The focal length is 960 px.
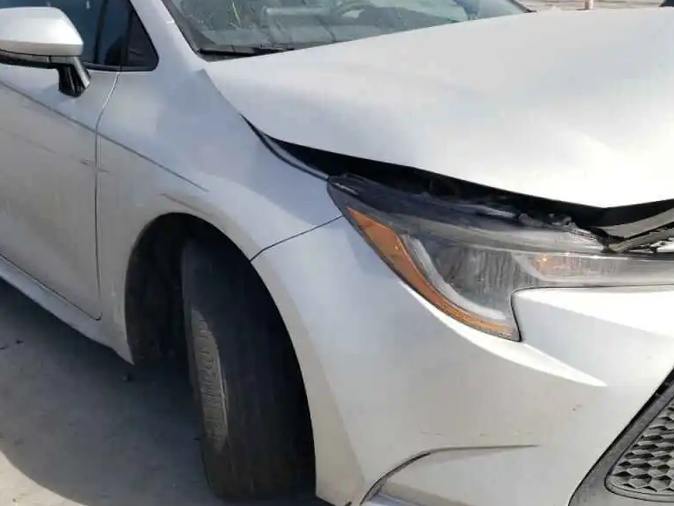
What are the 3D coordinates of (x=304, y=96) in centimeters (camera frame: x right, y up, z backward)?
(-7, 33, -204)

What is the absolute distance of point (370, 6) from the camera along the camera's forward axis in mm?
2834

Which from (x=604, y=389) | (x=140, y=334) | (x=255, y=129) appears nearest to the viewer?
(x=604, y=389)

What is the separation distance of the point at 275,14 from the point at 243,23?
125 millimetres

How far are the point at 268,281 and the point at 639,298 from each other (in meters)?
0.74

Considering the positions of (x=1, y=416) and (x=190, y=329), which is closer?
(x=190, y=329)

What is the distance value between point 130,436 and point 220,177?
979mm

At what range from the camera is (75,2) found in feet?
9.18

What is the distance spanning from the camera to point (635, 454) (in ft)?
6.28

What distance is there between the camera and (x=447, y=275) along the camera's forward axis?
5.94 feet

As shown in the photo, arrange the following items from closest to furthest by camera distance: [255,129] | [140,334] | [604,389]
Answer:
[604,389], [255,129], [140,334]

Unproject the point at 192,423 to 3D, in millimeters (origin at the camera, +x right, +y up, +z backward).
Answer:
(-419, -497, -2811)

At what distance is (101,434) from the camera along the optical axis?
2.75 metres

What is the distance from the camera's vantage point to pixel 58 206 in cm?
273

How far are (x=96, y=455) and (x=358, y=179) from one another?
48.1 inches

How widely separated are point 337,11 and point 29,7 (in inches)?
34.1

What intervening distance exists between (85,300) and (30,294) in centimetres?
38

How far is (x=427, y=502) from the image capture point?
6.36ft

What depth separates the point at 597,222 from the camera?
1.89 meters

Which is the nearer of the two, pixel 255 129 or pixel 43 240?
pixel 255 129

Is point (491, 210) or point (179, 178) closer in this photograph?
point (491, 210)

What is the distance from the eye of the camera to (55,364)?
3.16 m

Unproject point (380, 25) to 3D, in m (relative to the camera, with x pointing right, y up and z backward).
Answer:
(0.12, 0.65, -2.73)
